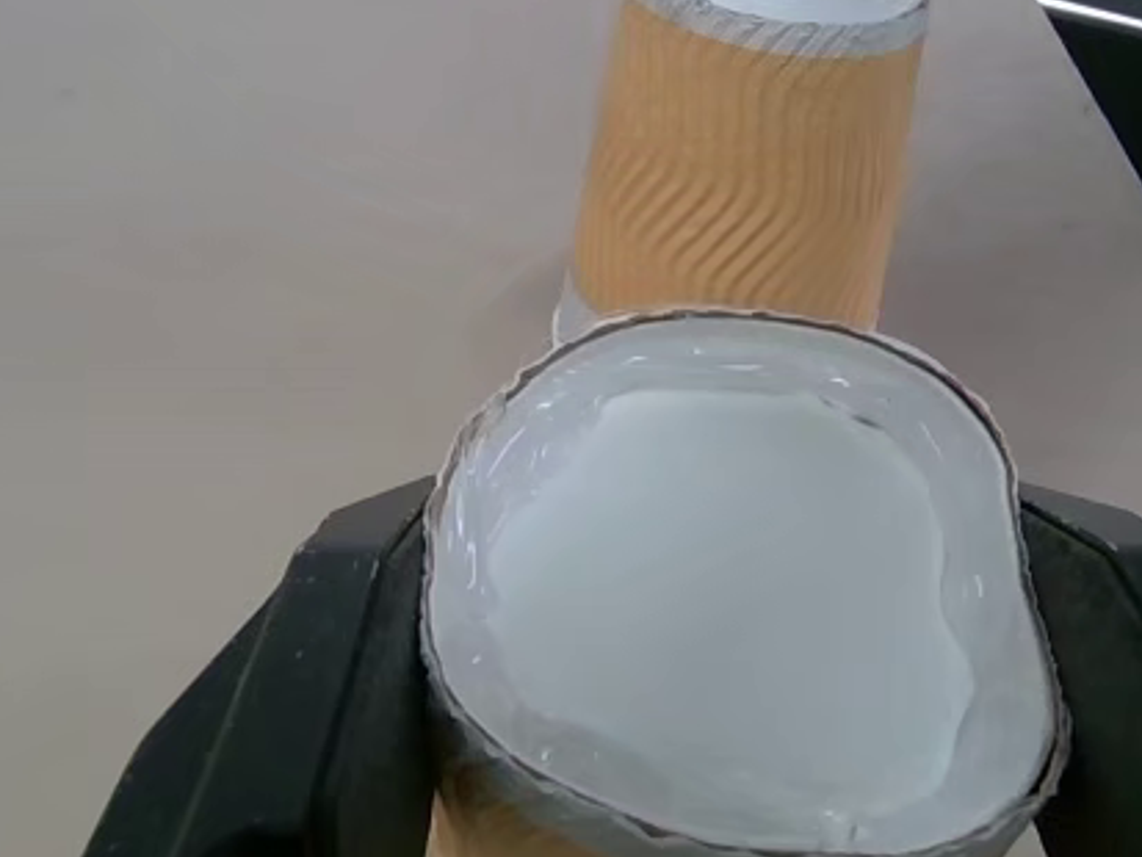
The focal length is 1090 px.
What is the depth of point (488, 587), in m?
0.08
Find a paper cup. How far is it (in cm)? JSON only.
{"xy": [764, 62], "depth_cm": 17.8}
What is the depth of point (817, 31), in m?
0.18
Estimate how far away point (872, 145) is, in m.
0.19
